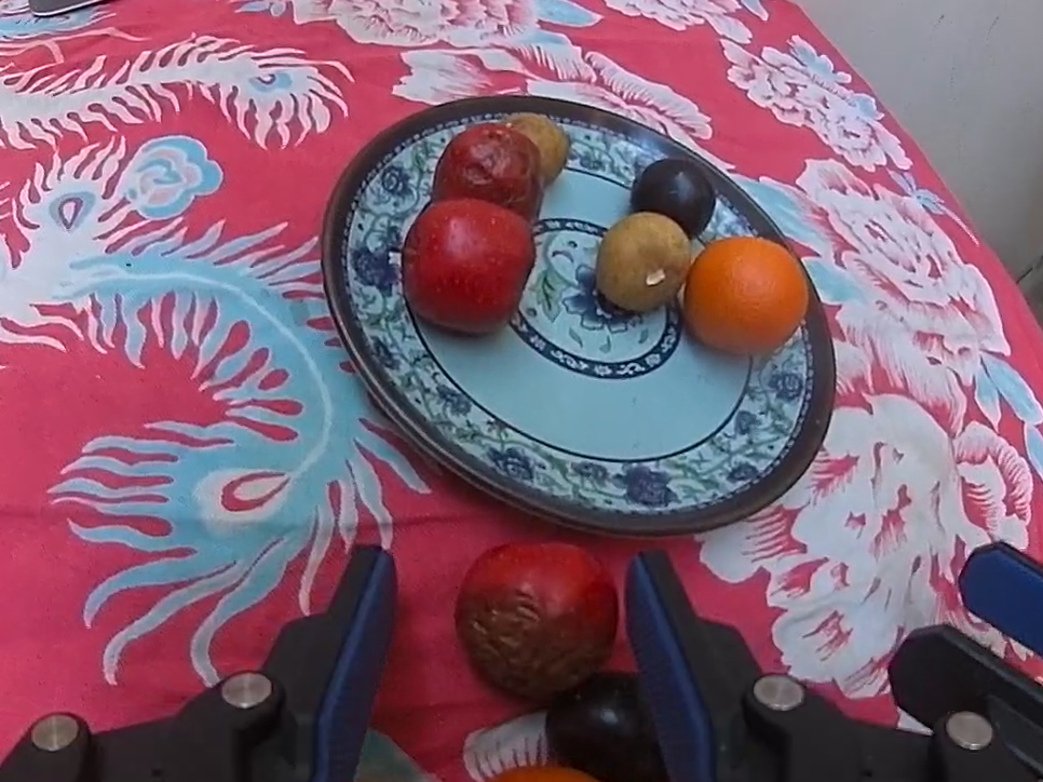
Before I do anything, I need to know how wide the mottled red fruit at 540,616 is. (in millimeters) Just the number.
30
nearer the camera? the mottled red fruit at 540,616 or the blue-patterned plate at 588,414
mottled red fruit
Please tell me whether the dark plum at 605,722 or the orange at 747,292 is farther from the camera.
orange
